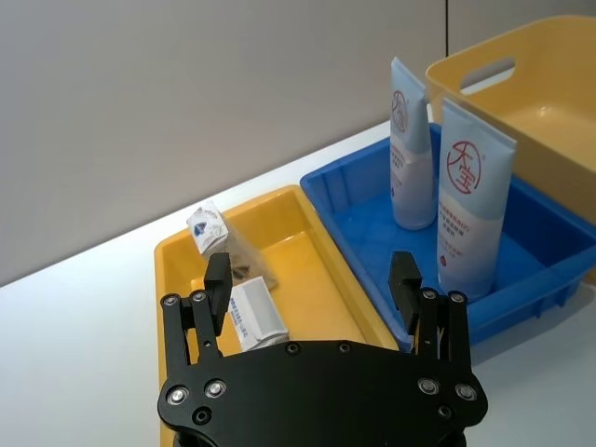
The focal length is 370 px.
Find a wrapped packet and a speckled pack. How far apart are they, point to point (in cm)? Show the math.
Wrapped packet: pixel (209, 228), depth ~ 36.2 cm
Speckled pack: pixel (256, 316), depth ~ 27.2 cm
Offset across the image ~ 8.5 cm
Depth offset = 36.2 - 27.2 = 9.0 cm
Total distance = sqrt(offset across the image**2 + depth offset**2) = sqrt(8.5**2 + 9.0**2) = 12.4 cm
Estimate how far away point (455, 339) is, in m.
0.135
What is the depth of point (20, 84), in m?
0.406
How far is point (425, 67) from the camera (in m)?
0.612
